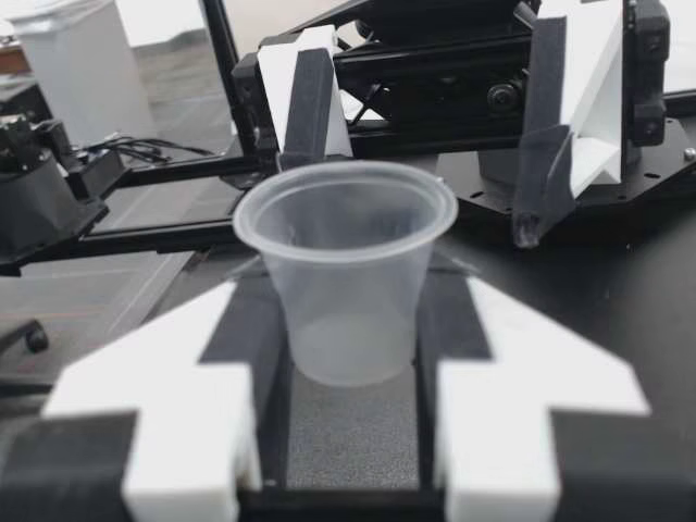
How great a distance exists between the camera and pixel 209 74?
5.05 metres

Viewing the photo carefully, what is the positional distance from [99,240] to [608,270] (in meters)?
0.47

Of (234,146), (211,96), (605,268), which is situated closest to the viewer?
(605,268)

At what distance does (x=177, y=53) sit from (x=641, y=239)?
4.99 meters

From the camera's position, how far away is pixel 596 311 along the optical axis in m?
0.43

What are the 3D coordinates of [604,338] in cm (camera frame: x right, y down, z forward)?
(15.1, 4.0, 40.4)

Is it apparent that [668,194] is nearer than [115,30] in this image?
Yes

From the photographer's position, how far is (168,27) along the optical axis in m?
4.56

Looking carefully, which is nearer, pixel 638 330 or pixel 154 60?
pixel 638 330

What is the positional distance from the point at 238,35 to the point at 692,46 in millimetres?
500

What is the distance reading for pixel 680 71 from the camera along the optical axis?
74.5cm

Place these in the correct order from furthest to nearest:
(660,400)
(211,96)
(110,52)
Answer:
(211,96) → (110,52) → (660,400)

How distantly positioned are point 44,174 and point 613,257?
1.670 feet

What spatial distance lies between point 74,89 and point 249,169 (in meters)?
2.72

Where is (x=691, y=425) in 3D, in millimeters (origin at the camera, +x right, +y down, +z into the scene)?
(166, 74, 332)

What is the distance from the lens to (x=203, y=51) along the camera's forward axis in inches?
198.16

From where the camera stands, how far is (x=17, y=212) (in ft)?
2.12

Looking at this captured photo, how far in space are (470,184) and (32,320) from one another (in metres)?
2.13

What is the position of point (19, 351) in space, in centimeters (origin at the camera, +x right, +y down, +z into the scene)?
(-106.0, 26.3, 225.1)

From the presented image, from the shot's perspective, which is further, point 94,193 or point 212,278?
point 94,193

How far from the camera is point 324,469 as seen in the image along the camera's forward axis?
354 mm

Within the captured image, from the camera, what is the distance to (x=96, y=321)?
233.0cm

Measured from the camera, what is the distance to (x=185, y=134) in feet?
13.07
